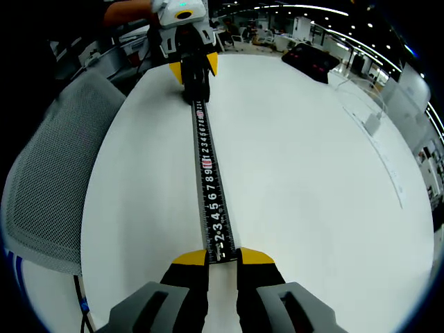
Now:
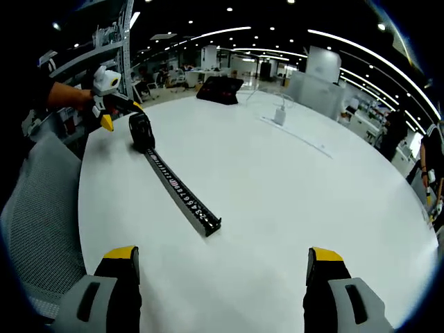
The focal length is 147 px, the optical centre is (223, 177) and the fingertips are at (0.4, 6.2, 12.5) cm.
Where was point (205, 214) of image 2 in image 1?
[225, 235]
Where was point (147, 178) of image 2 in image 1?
[182, 138]
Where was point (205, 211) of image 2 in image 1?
[227, 230]
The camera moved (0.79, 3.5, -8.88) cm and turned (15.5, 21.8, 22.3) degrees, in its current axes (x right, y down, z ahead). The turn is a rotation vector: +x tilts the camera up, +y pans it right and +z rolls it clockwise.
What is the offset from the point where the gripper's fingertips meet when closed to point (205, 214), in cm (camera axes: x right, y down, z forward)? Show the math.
In image 1: (225, 235)
Lens distortion: small
With the camera's turn undone = (225, 235) rotated by (-15.5, -21.8, -22.3) degrees = (200, 297)
Parallax in y = 297 - 214 = 83 px
Pixels from centre = 297 - 177 = 120 px
Depth = (focal length · move down - pixels from centre · move ahead) / parallax = (147 · 3.5 - 120 · (-8.88)) / 83 = (514.5 - (-1065.6)) / 83 = 1580.1 / 83 = 19.0 cm
Right of the camera = (x - centre x) · depth / focal length = (205 - 223) · 19.0 / 147 = -2.3 cm
Down from the camera = (y - centre y) · depth / focal length = (214 - 177) · 19.0 / 147 = 4.8 cm
Offset = (right, down, depth) - fingertips = (-2.3, 4.8, 19.0) - (0.4, 6.2, 12.5) = (-2.7, -1.4, 6.5) cm
Between the fingers? no
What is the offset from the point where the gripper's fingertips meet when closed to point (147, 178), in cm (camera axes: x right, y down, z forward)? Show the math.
In image 1: (182, 138)
Lens distortion: too large to triangulate
Depth by eye ≈ 24.8 cm
Right of the camera ≈ -14.1 cm
Down from the camera ≈ 0.3 cm
Offset = (right, down, depth) - fingertips = (-14.1, 0.3, 24.8) - (0.4, 6.2, 12.5) = (-14.5, -5.9, 12.3) cm
Between the fingers? no
